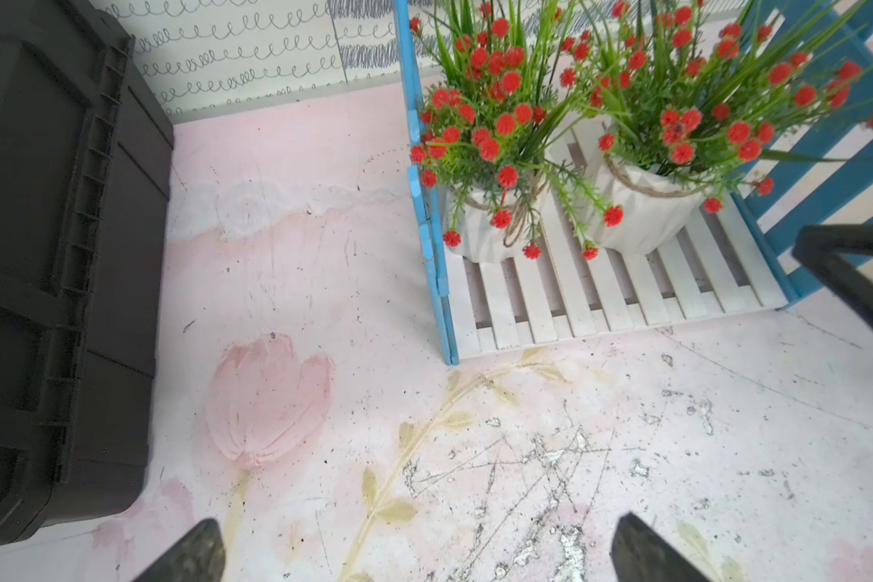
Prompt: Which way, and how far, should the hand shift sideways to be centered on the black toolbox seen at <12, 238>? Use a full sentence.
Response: With respect to the gripper tips, the lateral displacement of the black toolbox seen at <12, 238> is 10 in to the left.

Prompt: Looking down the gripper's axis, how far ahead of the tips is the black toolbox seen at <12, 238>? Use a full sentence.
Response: The axial distance from the jaws to the black toolbox seen at <12, 238> is 7 in.

